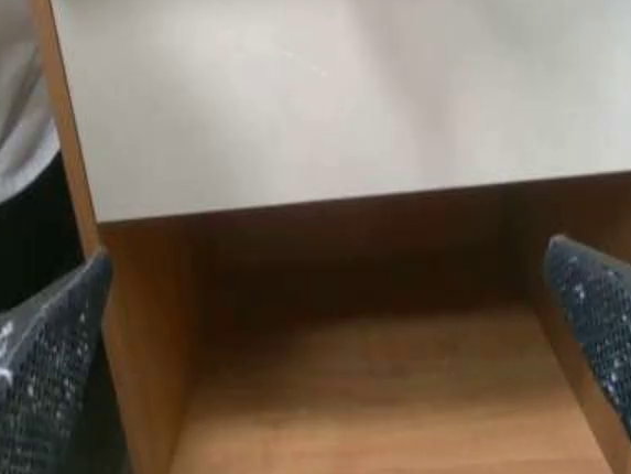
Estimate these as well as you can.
From where this photo was taken, how far away is the spot at (x=559, y=118)? Use inches. Answer in JSON. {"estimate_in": 12.9}
From where this photo was taken, how far away is the spot at (x=622, y=306)? Use inches. Answer in JSON. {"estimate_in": 4.0}
What's the range from the camera to the spot at (x=457, y=416)? Use inches. Answer in JSON. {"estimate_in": 20.4}
I'd like to know which is nearer the camera: the spot at (x=337, y=71) or the spot at (x=377, y=325). Answer in JSON. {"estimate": "spot at (x=337, y=71)"}
How far away from the viewer does the spot at (x=594, y=236) sit? Use inches. Answer in JSON. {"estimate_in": 17.8}
How far off is the spot at (x=356, y=462) from whoever took this picture? Use inches. Answer in JSON. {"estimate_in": 19.3}
